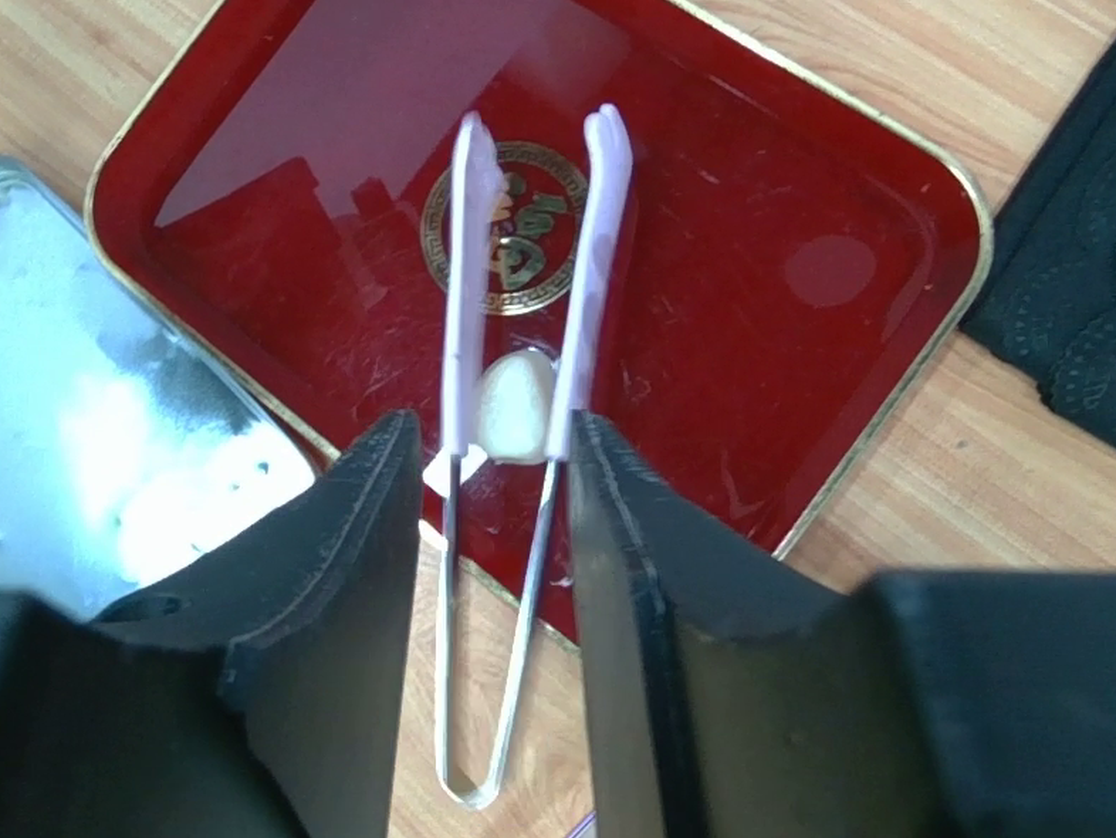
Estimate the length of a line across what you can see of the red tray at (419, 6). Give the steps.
True size ≈ 24.0 cm
Edges: (189, 43), (864, 437)
Size in pixels = √((864 - 189)² + (437 - 43)²) = 782 px
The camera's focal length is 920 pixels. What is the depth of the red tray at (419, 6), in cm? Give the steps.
Distance = focal length · true size / size in pixels = 920 · 24.0 / 782 = 28.2 cm
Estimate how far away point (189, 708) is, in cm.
4.8
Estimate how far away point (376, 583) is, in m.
0.095
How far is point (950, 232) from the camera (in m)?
0.255
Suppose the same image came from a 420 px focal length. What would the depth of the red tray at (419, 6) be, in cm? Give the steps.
Distance = focal length · true size / size in pixels = 420 · 24.0 / 782 = 12.9 cm
